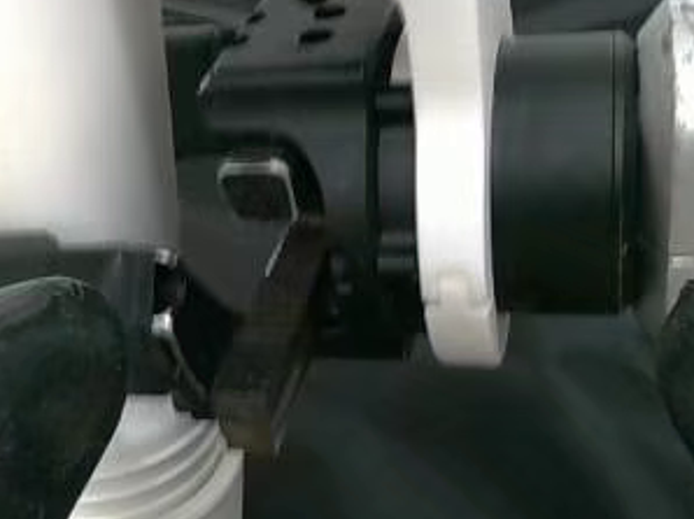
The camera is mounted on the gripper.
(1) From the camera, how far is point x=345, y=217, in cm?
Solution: The distance between the lens and point x=345, y=217 is 15.0cm.
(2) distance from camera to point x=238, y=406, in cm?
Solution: The distance between the lens and point x=238, y=406 is 13.1cm.
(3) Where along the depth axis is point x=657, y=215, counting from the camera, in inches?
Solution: Measured from the camera, point x=657, y=215 is 5.6in away.
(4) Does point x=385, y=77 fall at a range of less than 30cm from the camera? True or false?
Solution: true
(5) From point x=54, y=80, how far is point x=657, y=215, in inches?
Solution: Going straight from point x=54, y=80 to point x=657, y=215 covers 4.0in.
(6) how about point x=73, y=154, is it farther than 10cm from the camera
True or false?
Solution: true
